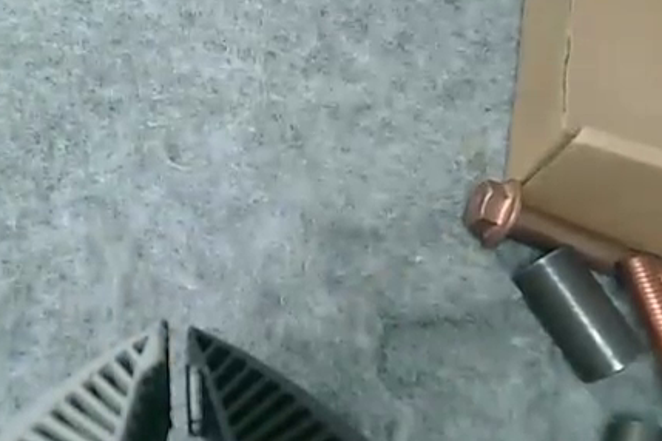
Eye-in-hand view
What's your best estimate of how long the sleeve is (centimeters)? Number only. -> 3.5
How far does the sleeve lie from the point of view of this shot (centimeters)? Number only. -> 18.4
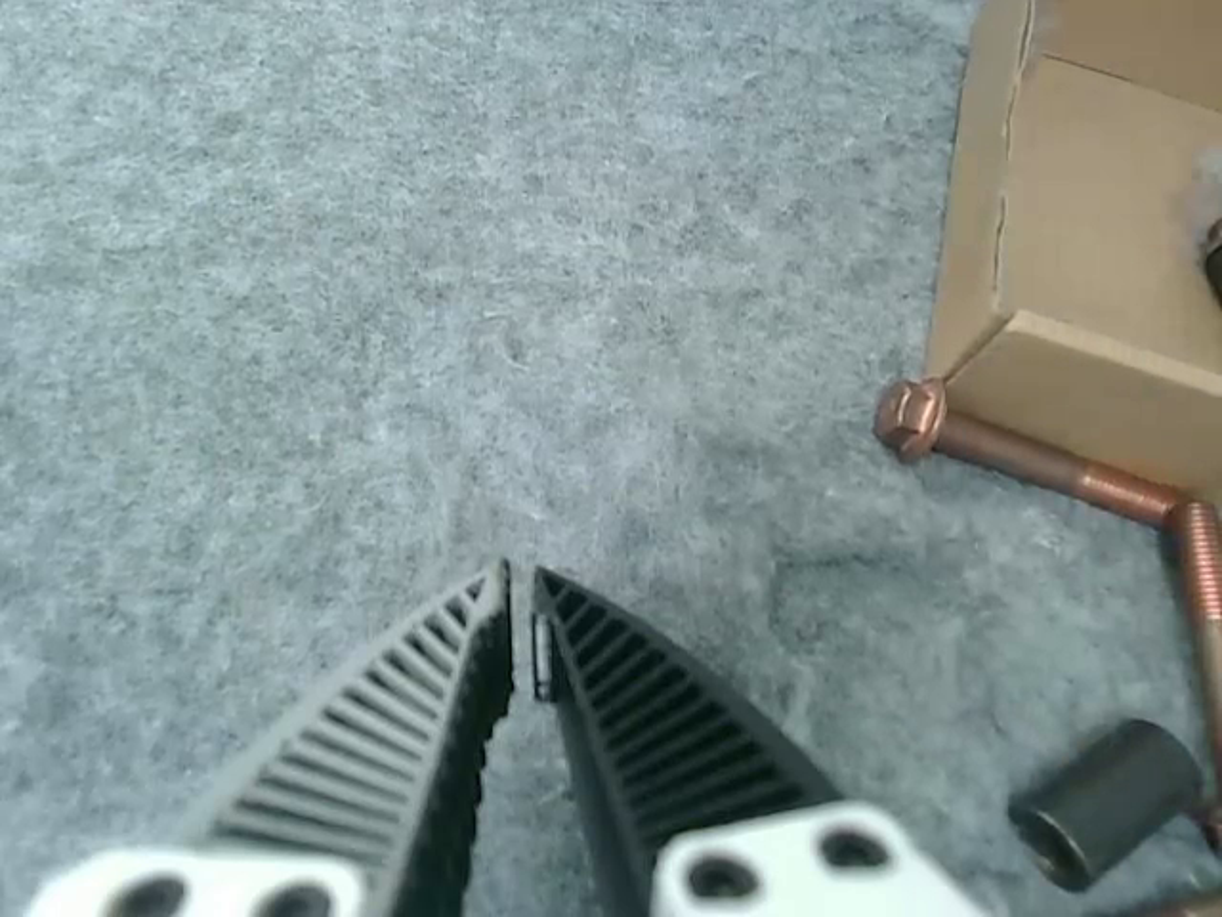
What's your best estimate of how long the loose sleeve is (centimeters)? Number only. -> 3.6
How far does the loose sleeve lie from the point of view of this shot (centimeters)? Number only. -> 15.9
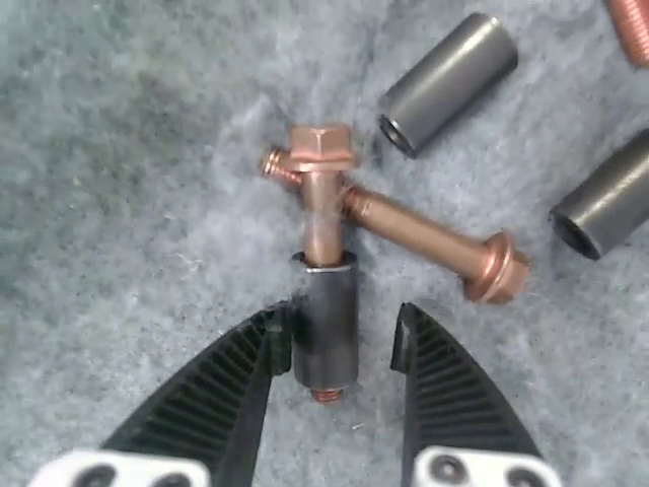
How far does the sleeved bolt lie from the point of view of this shot (centimeters)? Number only. -> 12.3
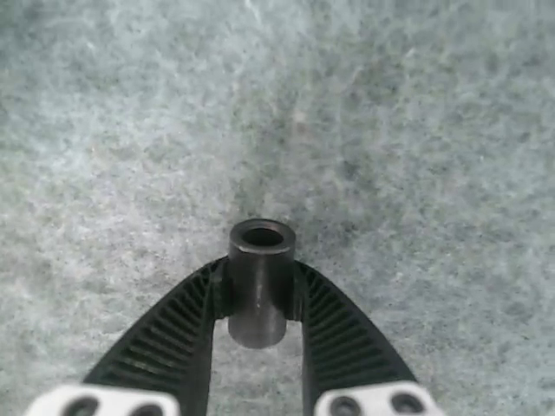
How far does the dark sleeve lie from the point of view of this shot (centimeters)? Number only. -> 10.6
